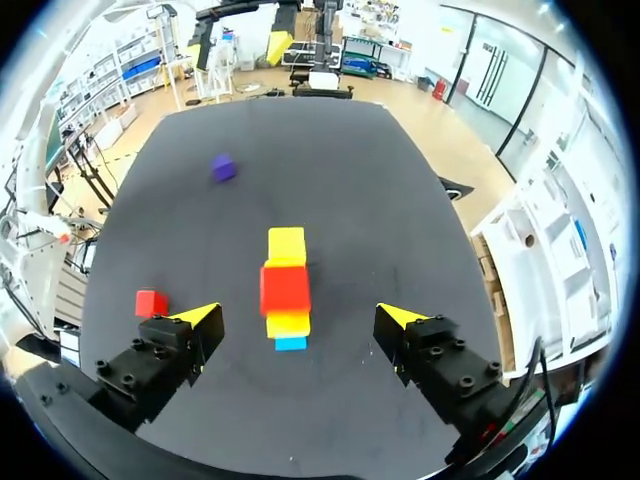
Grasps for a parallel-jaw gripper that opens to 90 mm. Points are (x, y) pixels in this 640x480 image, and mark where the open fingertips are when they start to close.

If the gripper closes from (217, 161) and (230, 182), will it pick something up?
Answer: Yes

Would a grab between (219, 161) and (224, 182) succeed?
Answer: Yes

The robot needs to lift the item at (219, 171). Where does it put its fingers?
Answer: [[209, 175], [239, 166]]

